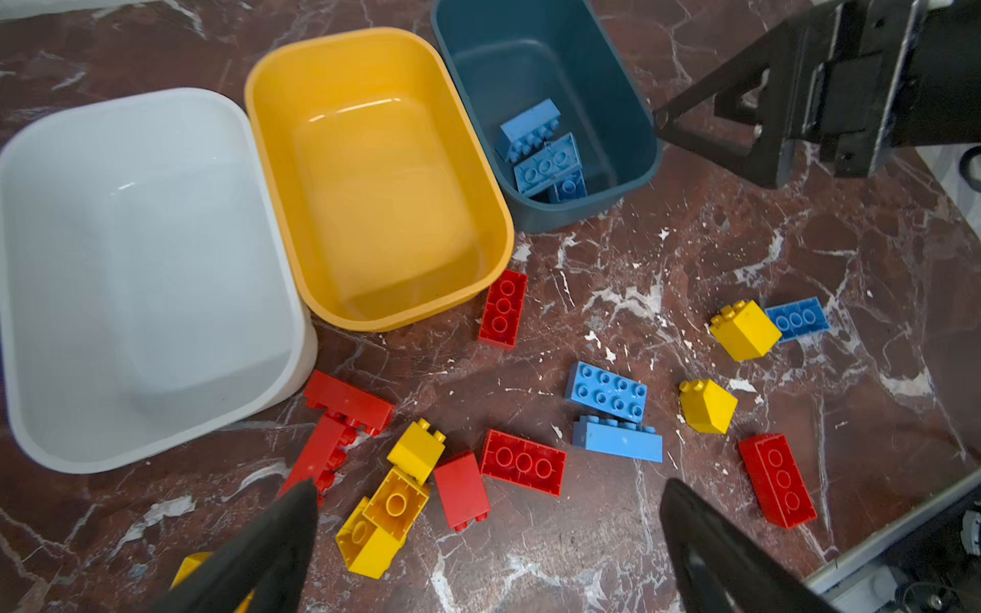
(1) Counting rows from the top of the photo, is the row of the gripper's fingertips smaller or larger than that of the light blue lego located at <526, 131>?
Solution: Larger
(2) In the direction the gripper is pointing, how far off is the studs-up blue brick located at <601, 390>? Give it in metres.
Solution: About 0.170 metres
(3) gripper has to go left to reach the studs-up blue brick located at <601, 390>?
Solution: No
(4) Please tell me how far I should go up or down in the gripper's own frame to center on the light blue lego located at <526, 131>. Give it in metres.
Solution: Up: 0.079 metres
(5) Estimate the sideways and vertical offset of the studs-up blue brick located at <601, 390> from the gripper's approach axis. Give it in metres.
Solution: Right: 0.099 metres; down: 0.105 metres
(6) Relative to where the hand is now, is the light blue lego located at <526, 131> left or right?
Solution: Right
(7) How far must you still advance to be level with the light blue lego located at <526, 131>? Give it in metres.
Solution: About 0.309 metres
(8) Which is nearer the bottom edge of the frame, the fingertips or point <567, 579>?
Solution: Point <567, 579>
